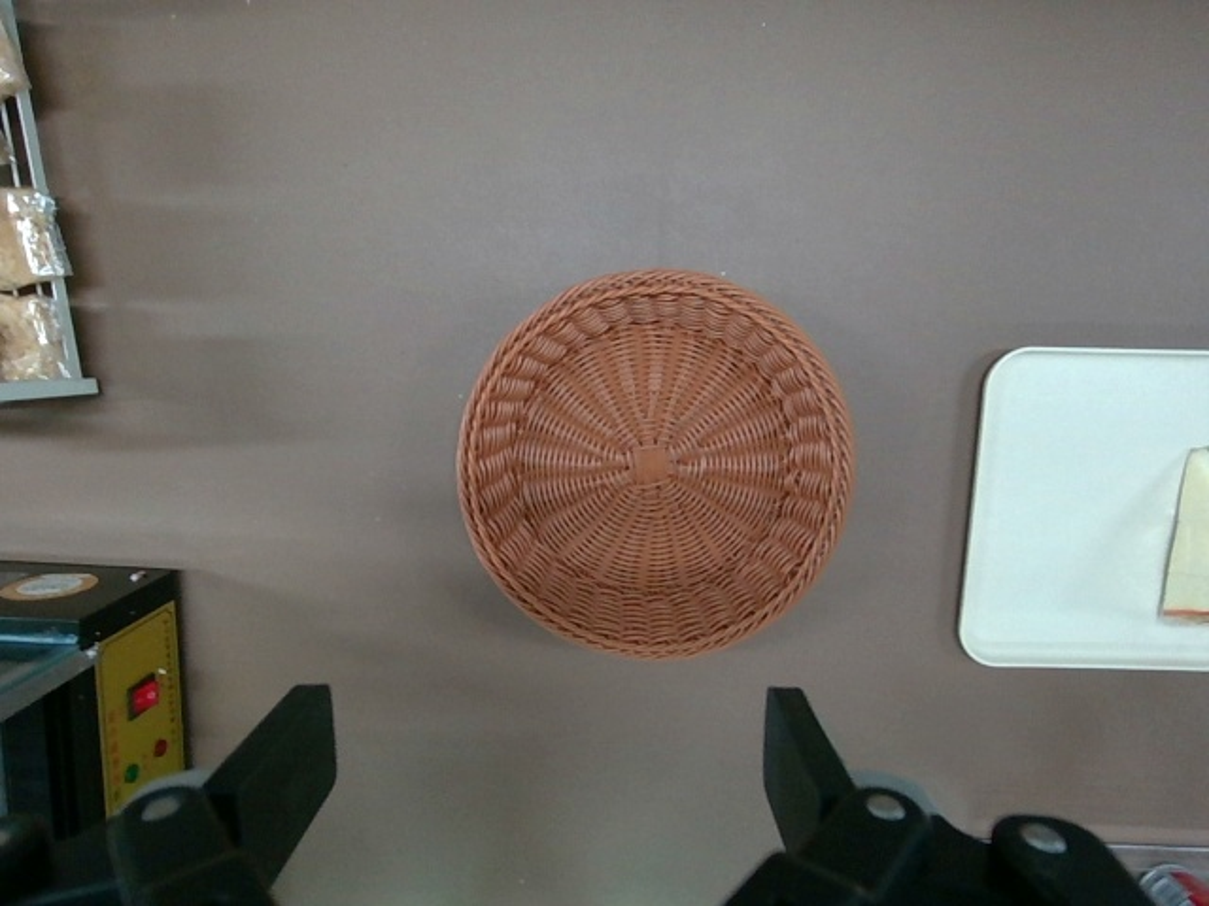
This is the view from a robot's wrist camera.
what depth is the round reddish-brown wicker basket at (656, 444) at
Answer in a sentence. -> I'd say 57.5cm.
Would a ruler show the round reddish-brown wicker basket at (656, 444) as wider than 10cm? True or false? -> true
